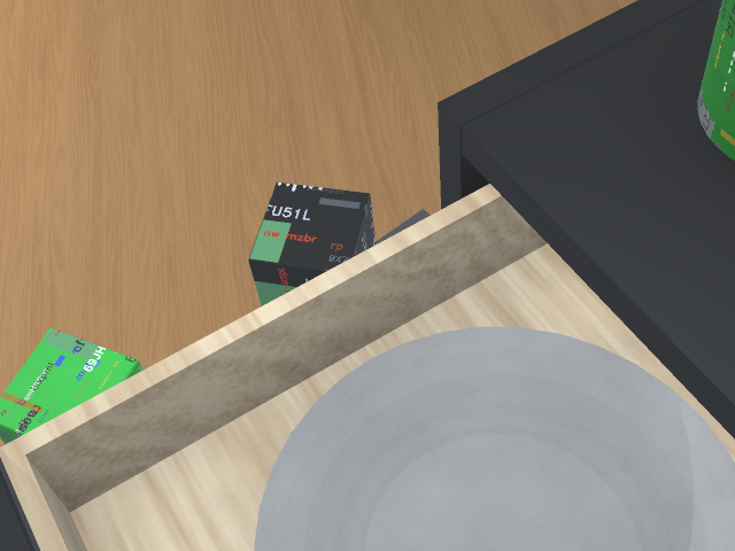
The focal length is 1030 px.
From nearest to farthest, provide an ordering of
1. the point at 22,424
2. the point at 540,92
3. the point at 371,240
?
1. the point at 540,92
2. the point at 22,424
3. the point at 371,240

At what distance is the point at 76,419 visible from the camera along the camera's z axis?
0.370 m

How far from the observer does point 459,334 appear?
0.412 metres

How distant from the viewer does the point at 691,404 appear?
0.412 metres

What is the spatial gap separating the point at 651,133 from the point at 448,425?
0.135 metres

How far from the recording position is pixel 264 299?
71.4 cm

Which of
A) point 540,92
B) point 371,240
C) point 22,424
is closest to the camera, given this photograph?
point 540,92

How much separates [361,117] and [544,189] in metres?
0.648

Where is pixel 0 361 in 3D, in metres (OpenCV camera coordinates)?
(-0.314, 0.073, 0.875)

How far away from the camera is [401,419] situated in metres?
0.405

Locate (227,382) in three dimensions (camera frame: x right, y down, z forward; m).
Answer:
(-0.054, 0.042, 0.402)

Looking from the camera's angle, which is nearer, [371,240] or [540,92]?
[540,92]

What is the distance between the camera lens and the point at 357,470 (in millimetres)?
396

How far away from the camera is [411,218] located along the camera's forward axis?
2.867 ft

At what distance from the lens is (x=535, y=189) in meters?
0.378

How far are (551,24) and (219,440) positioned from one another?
2.510 ft

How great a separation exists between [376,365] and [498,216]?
8.0cm

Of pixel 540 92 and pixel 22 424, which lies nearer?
pixel 540 92

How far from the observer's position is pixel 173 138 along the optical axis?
101.4 cm

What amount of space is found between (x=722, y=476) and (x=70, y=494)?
242 millimetres

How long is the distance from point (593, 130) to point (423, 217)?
482 mm

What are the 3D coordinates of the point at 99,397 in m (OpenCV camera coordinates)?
(-0.098, 0.045, 0.375)
